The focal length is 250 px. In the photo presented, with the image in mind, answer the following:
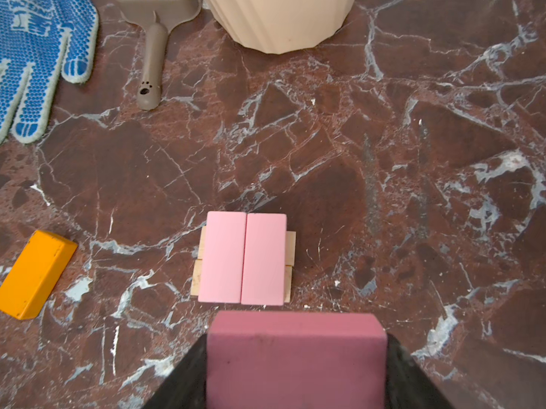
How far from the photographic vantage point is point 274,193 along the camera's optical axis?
22.3 centimetres

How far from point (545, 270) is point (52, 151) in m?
0.440

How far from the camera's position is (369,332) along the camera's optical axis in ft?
0.284

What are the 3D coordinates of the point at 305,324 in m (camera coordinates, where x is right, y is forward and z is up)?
(0.012, 0.092, -0.041)

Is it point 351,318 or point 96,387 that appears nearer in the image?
point 351,318

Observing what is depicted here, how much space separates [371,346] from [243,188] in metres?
0.165

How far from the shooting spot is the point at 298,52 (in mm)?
256

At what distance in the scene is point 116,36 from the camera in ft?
0.918

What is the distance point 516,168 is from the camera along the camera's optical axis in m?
0.208

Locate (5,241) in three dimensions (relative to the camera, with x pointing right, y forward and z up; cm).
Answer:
(-22.7, 23.5, -2.9)

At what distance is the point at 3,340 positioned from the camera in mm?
216

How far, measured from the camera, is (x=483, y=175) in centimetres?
20.9

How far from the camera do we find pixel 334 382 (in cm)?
8.6

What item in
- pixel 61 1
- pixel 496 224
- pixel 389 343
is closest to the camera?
pixel 389 343

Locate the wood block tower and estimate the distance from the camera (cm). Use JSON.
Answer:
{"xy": [244, 258], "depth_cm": 18.5}

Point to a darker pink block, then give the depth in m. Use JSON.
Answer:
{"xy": [295, 363], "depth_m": 0.087}

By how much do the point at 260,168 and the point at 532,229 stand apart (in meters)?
0.237

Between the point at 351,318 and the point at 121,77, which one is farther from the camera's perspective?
the point at 121,77

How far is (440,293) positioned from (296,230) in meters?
0.124
